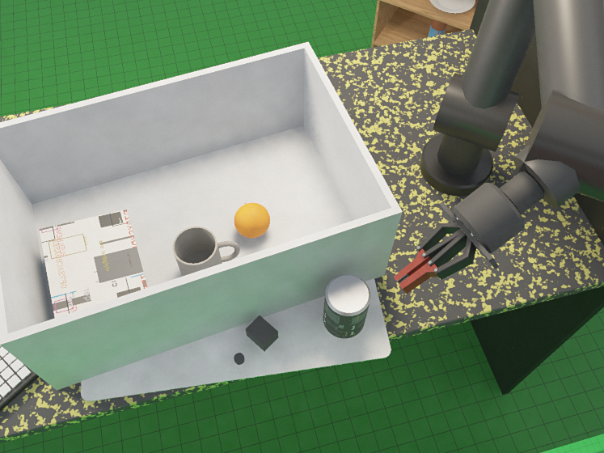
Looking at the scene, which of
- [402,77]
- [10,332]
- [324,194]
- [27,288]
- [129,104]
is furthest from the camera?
[402,77]

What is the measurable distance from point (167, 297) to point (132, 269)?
193mm

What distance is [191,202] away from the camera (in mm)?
1175

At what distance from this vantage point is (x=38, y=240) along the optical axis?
1129 mm

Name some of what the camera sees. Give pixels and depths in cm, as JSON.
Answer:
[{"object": "can", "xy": [346, 306], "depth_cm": 94.4}, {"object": "block", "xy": [262, 332], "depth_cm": 100.4}, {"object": "box", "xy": [91, 261], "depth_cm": 102.2}, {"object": "mug", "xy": [200, 249], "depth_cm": 110.6}]

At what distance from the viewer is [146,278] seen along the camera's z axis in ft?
3.573

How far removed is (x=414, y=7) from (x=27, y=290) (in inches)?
63.17

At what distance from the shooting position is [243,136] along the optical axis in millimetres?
1236

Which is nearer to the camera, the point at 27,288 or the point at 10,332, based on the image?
the point at 10,332

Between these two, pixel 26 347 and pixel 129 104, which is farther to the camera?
pixel 129 104

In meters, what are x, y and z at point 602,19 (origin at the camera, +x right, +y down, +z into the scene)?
(0.379, -0.260, 0.745)

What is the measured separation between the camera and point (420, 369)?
1794 mm

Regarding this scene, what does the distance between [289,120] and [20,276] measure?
602 mm

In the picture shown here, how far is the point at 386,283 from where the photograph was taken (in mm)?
1089

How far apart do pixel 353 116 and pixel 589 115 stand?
64.8 cm

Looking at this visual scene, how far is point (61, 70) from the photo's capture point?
243.0 cm

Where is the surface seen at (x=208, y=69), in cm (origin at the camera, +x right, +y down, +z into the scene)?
(-16.8, -28.1, 106.3)

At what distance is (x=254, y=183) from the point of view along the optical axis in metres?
1.200
